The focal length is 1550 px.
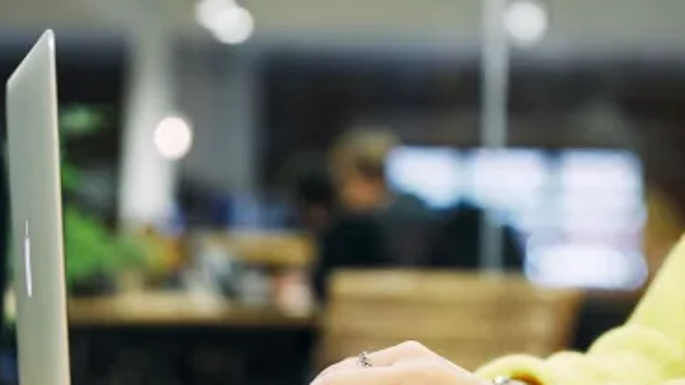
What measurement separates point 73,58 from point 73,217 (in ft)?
33.4

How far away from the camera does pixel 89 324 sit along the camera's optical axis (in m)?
5.65

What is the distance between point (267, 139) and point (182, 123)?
6.53ft

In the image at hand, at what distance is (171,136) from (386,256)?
732 centimetres

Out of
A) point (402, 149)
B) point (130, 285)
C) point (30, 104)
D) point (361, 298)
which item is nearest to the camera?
point (30, 104)

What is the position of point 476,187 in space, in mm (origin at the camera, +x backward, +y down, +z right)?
(-14668, -44, 1269)

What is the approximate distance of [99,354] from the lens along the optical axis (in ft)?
19.0

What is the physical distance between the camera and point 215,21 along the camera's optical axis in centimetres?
1321

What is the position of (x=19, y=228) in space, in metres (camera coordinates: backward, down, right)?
(-1.10, 0.03, -0.23)

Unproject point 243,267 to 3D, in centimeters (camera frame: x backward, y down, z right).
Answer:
(-760, 37, -48)

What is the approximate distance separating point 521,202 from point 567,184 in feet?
3.03

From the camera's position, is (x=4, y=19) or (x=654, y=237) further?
(x=4, y=19)

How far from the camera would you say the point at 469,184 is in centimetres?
1538

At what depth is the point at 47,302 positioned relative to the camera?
0.85 meters

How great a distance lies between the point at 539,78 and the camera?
15.2m

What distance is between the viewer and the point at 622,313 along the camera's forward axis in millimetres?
6225

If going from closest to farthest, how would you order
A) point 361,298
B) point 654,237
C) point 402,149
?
point 361,298
point 654,237
point 402,149

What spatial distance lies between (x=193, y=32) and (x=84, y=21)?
1.05 meters

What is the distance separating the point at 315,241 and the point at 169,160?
6740 mm

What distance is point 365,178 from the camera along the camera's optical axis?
6904 millimetres

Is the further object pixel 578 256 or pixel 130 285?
pixel 578 256

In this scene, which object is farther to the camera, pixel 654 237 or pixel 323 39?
pixel 323 39

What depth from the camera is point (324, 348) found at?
482 cm
